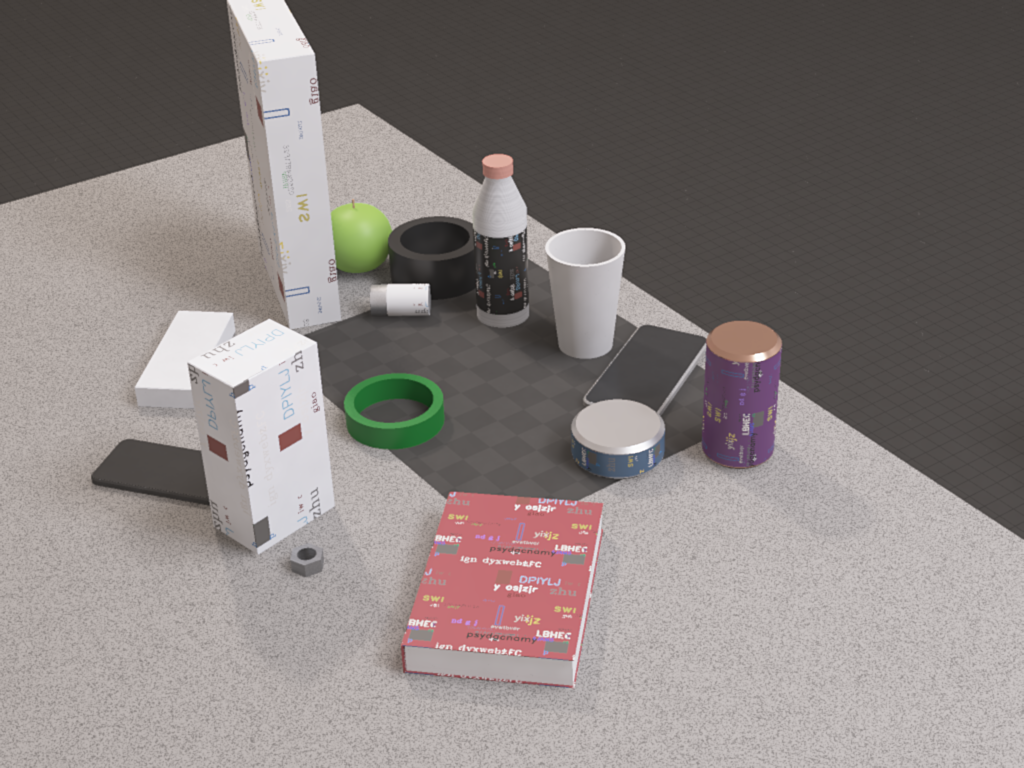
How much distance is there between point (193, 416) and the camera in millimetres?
1566

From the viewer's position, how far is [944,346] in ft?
9.433

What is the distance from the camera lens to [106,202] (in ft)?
6.424

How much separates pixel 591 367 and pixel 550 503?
26.4cm

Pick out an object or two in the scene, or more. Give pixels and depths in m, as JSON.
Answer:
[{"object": "nut", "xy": [307, 560], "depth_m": 1.357}, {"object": "battery", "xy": [400, 300], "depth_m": 1.692}]

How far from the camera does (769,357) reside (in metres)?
1.406

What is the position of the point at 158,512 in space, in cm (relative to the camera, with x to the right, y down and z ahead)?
(-31.4, 11.4, 144.0)

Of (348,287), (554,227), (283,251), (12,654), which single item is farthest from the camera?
(554,227)

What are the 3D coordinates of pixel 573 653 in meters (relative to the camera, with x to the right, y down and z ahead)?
(0.047, 0.205, 1.230)

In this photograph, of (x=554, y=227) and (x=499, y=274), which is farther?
(x=554, y=227)

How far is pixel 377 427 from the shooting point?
149.9 centimetres

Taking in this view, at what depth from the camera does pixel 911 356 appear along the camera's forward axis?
285.1 cm

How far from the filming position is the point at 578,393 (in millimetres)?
1580

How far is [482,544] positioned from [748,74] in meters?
2.796

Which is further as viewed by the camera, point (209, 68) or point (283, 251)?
point (209, 68)

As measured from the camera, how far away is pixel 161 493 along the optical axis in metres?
1.454

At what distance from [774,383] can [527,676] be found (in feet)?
1.196

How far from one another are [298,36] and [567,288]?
36.0 cm
